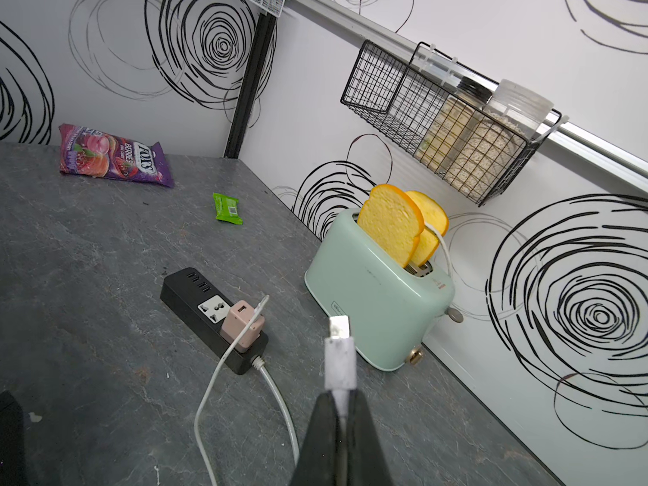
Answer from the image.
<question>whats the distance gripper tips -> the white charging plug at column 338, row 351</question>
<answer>17 millimeters.</answer>
